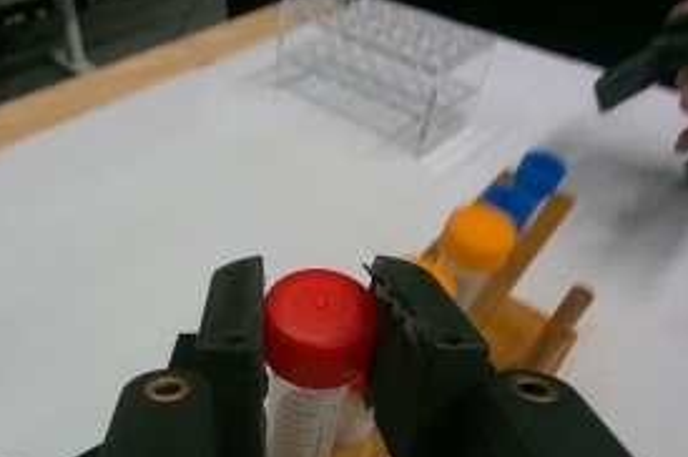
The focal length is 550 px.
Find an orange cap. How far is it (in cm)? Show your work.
Pixel: (478, 237)
Edges: (448, 223), (509, 254)
Size in the image = sqrt((509 - 448)^2 + (254 - 223)^2) = 68 px
Real size ≈ 2.0 cm
Depth = focal length * real size / size in the image = 550 * 2.0 / 68 = 16.2 cm
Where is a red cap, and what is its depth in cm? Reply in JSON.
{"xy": [320, 322], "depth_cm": 9.4}
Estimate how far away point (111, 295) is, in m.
0.311
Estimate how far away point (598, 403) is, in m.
0.274
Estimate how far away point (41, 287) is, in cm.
31.3
